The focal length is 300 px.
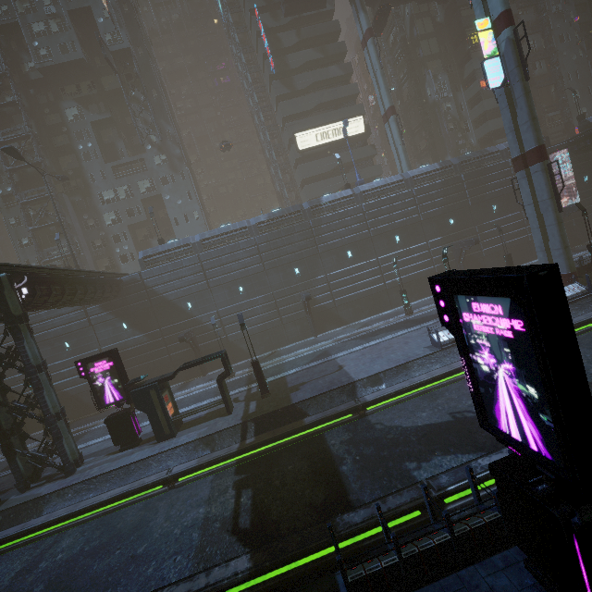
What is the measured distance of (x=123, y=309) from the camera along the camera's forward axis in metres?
29.5

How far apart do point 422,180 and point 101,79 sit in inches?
1804

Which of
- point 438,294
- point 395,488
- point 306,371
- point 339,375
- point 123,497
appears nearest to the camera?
point 438,294

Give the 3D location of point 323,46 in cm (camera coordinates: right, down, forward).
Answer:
(389, -3553, 4219)

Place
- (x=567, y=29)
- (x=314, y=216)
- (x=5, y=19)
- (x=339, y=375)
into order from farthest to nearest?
(x=567, y=29) → (x=5, y=19) → (x=314, y=216) → (x=339, y=375)

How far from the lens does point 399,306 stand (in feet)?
108

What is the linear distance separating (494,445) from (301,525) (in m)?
7.42

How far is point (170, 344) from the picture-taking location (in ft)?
99.5

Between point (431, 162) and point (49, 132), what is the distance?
190 feet

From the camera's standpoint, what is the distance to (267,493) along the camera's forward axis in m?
12.0

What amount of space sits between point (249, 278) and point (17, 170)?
35.7m

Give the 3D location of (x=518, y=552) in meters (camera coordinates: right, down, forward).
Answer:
(4.67, 5.39, 6.22)

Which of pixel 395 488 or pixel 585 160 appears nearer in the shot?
pixel 395 488

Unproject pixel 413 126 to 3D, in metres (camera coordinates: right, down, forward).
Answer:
(19.97, -28.74, 50.12)

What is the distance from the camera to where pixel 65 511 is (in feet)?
46.1

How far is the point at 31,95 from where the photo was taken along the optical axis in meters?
40.6

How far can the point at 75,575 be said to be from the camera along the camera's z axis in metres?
10.9

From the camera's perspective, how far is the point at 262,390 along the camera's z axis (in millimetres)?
18938

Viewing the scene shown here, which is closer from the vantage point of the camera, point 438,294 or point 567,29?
point 438,294

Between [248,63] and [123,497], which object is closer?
[123,497]

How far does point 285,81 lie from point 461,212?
3013 centimetres

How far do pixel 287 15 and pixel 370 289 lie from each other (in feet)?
129

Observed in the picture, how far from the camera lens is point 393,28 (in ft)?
151
